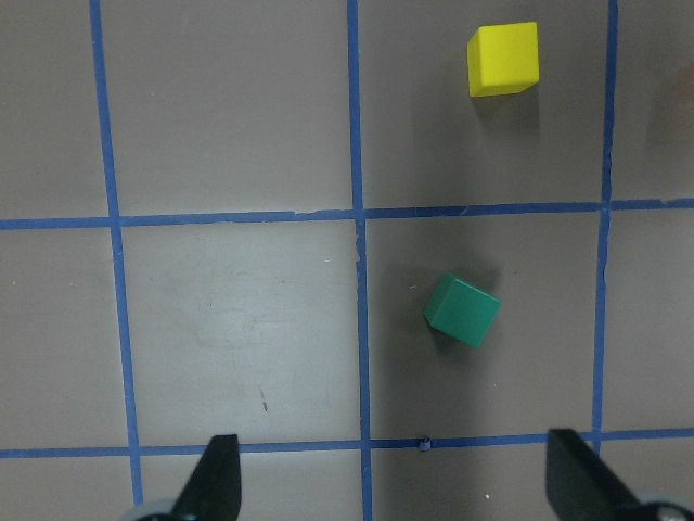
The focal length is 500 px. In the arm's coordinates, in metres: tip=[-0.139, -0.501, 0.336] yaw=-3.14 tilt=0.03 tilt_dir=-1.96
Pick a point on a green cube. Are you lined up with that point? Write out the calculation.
Green cube: at (459, 309)
Where the gripper would land: (361, 291)
Error right in the image ≈ 0.087 m
Error up in the image ≈ -0.011 m
Image right, in the arm's axes = (cos(yaw), sin(yaw)) = (cos(-3.14), sin(-3.14)) = (-1.000, -0.002)
Image up, in the arm's axes = (-sin(yaw), cos(yaw)) = (0.002, -1.000)
Move = error right × image right + error up × image up = 0.087 × (-1.000, -0.002) + (-0.011) × (0.002, -1.000) = (-0.087, 0.011) m
New position = tip + move = (-0.139, -0.501) + (-0.087, 0.011) = (-0.226, -0.490) m
Length of the move = √((-0.087)² + 0.011²) = 0.088 m
Lined up (within 0.02 m)? 0.088 ≥ 0.02, so no
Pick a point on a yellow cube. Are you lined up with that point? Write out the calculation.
Yellow cube: at (502, 51)
Where the gripper would land: (361, 291)
Error right in the image ≈ 0.121 m
Error up in the image ≈ 0.211 m
Image right, in the arm's axes = (cos(yaw), sin(yaw)) = (cos(-3.14), sin(-3.14)) = (-1.000, -0.002)
Image up, in the arm's axes = (-sin(yaw), cos(yaw)) = (0.002, -1.000)
Move = error right × image right + error up × image up = 0.121 × (-1.000, -0.002) + 0.211 × (0.002, -1.000) = (-0.121, -0.211) m
New position = tip + move = (-0.139, -0.501) + (-0.121, -0.211) = (-0.260, -0.712) m
Length of the move = √((-0.121)² + (-0.211)²) = 0.243 m
Lined up (within 0.02 m)? 0.243 ≥ 0.02, so no
